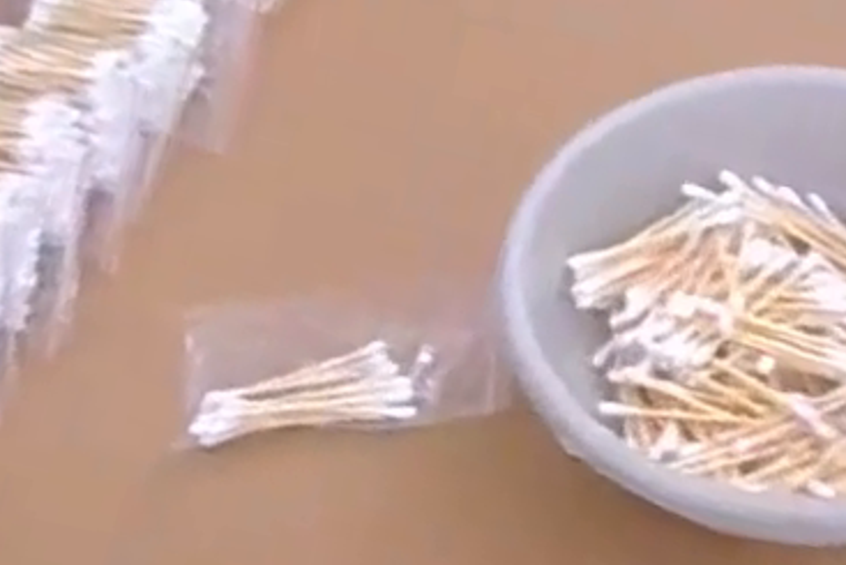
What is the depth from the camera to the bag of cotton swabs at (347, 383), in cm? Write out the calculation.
Edges: (182, 381), (498, 345)
Actual size parallel to the image plane ≈ 11.5 cm
Apparent size = √((498 − 182)² + (381 − 345)²) = 318 px
Focal length ≈ 1370 px
Distance = focal length × actual size ÷ apparent size = 1370 × 11.5 ÷ 318 = 49.5 cm
